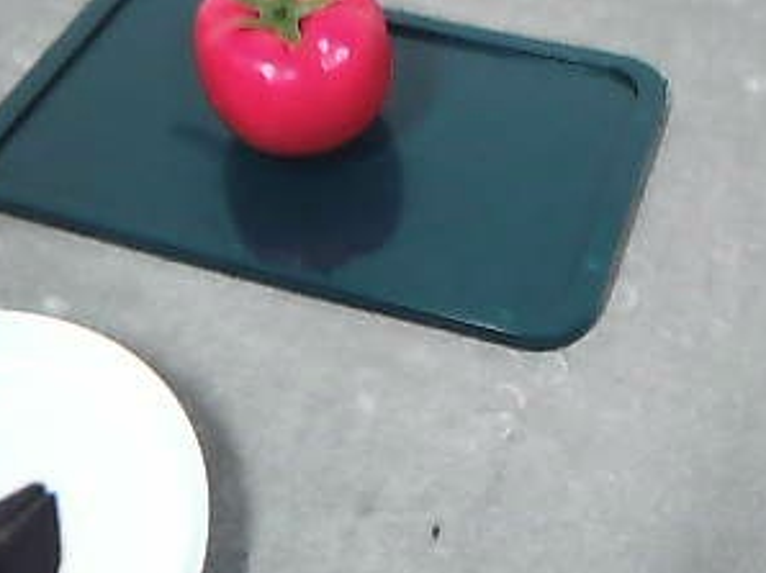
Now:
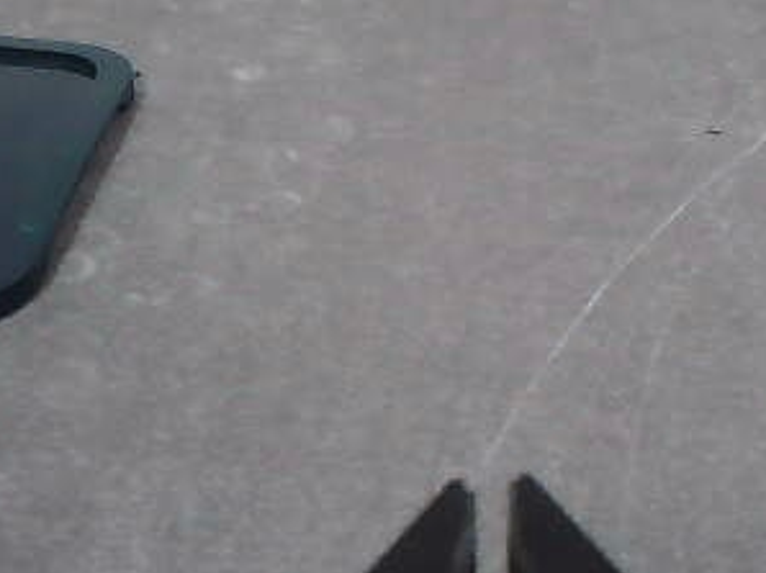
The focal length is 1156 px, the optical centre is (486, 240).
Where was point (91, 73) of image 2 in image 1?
[633, 91]
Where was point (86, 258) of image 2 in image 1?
[629, 288]
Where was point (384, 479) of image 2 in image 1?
out of view
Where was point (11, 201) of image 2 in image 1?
[577, 231]
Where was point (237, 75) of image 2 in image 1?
[750, 87]
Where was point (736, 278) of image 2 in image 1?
out of view
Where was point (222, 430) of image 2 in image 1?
[730, 475]
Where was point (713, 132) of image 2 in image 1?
out of view
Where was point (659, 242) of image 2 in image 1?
out of view
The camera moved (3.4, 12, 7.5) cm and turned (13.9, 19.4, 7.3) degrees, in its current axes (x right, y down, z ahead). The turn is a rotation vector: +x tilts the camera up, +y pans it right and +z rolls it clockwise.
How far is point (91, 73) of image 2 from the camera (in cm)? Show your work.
In image 1: (633, 91)
Lens distortion: small
With the camera's turn undone = (633, 91) rotated by (-13.9, -19.4, -7.3) degrees = (234, 383)
Disparity in y = 383 - 73 = 310 px
Pixels from centre = 383 - 240 = 143 px
Depth = (focal length · move down - pixels from centre · move ahead) / disparity = (1156 · 12 - 143 · 7.5) / 310 = (13872 - 1072.5) / 310 = 12799.5 / 310 = 41.3 cm
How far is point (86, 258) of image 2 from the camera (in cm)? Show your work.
In image 1: (629, 288)
Lens distortion: small
With the camera's turn undone = (629, 288) rotated by (-13.9, -19.4, -7.3) degrees = (254, 589)
Disparity in y = 589 - 258 = 331 px
Pixels from centre = 589 - 240 = 349 px
Depth = (focal length · move down - pixels from centre · move ahead) / disparity = (1156 · 12 - 349 · 7.5) / 331 = (13872 - 2617.5) / 331 = 11254.5 / 331 = 34.0 cm
